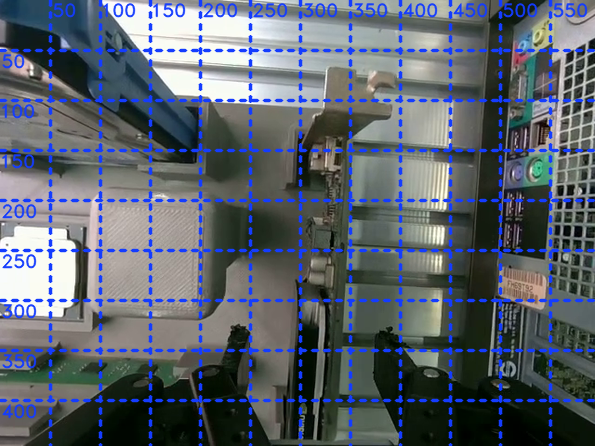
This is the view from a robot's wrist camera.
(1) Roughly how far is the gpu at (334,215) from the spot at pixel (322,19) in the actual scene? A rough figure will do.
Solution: 6 inches
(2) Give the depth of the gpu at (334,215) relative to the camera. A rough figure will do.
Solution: 6 inches
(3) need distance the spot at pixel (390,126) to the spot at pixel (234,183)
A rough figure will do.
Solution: 4 inches
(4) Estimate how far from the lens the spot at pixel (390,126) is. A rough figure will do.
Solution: 9 inches
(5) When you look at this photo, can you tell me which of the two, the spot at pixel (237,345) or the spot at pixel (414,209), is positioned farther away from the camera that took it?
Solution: the spot at pixel (414,209)
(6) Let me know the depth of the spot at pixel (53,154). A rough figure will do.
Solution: 7 inches
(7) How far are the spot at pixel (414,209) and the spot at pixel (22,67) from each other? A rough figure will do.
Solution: 8 inches
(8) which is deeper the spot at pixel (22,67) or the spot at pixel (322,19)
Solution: the spot at pixel (322,19)
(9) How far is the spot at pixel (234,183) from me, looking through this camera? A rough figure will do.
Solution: 9 inches
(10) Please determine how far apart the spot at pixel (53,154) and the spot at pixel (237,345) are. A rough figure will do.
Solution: 5 inches
